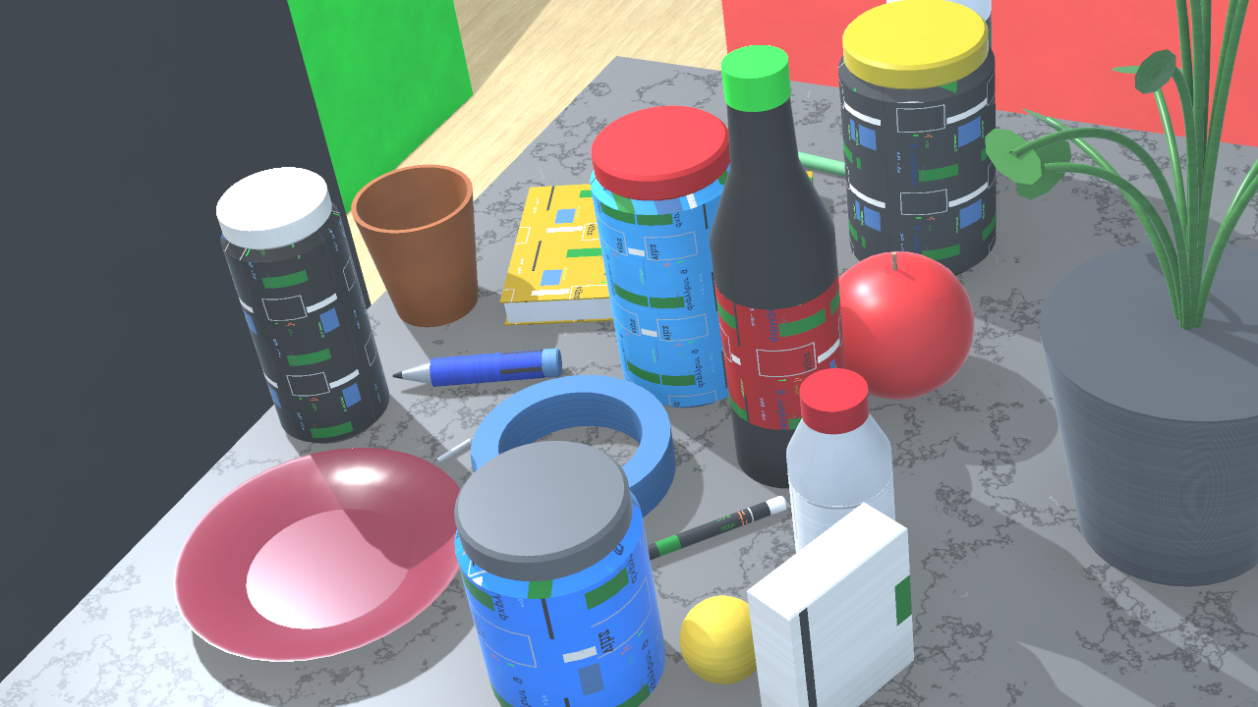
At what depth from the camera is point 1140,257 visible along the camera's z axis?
82.8 centimetres

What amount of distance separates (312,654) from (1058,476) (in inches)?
14.83

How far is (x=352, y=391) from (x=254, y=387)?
0.564 m

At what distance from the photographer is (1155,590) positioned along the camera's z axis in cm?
82.2

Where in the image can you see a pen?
(716, 527)

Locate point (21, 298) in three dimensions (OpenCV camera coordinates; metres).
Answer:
(-0.429, -0.039, 1.254)

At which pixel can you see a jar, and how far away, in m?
(303, 303), 0.922 m

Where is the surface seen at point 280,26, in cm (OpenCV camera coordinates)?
(-28.2, -26.6, 144.1)

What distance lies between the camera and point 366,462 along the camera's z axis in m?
0.946

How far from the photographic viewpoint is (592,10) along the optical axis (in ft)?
10.435

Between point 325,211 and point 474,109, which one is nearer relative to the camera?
point 325,211

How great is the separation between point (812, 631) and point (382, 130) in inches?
84.46

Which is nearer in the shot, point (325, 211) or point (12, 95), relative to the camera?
point (325, 211)

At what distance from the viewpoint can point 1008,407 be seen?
93.6 centimetres

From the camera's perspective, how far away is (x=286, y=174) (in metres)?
0.932

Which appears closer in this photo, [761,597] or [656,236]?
[761,597]

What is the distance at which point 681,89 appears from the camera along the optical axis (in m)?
1.244

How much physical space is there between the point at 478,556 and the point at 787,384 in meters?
0.197

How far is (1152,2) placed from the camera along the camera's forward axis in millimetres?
1278
